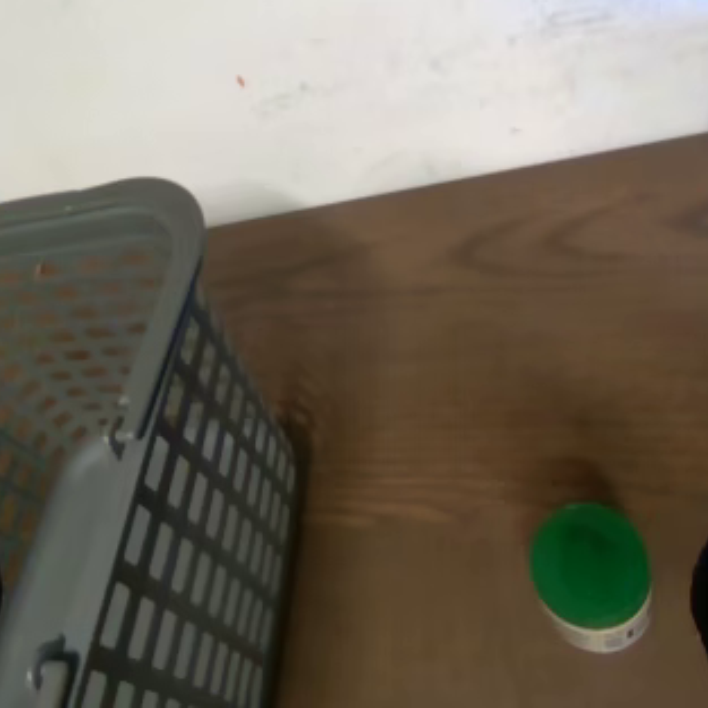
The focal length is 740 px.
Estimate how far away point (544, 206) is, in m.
0.680
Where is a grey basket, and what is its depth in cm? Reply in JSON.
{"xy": [5, 387], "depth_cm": 57.9}
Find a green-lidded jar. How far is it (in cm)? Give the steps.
Location: (589, 550)
Endpoints: (569, 505), (617, 651)
Size in the image = √((617 − 569)² + (651 − 505)²) = 154 px
Actual size ≈ 9.1 cm
Distance = focal length × actual size / size in the image = 740 × 9.1 / 154 = 43.7 cm
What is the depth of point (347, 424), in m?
0.615
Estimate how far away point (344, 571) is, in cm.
54.1
